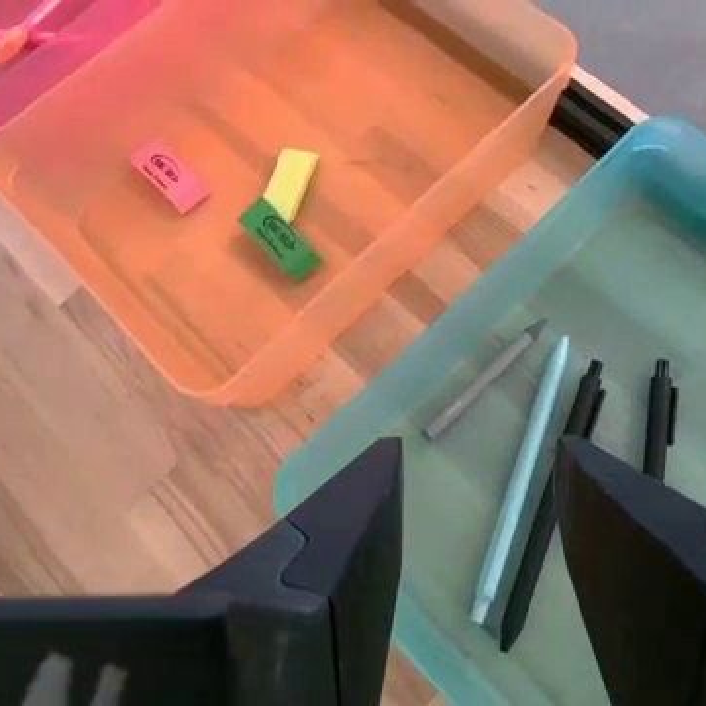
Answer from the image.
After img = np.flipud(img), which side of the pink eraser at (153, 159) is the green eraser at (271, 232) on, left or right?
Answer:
Right.
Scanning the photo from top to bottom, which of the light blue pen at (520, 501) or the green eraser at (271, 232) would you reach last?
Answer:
The light blue pen.
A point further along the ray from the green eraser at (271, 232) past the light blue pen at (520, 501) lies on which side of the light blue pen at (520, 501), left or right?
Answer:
Right.
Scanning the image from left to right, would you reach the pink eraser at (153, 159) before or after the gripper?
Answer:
Before.
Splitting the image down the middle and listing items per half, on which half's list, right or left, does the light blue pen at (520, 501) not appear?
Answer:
Left.
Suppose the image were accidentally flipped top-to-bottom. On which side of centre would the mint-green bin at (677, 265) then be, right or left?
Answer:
Right.
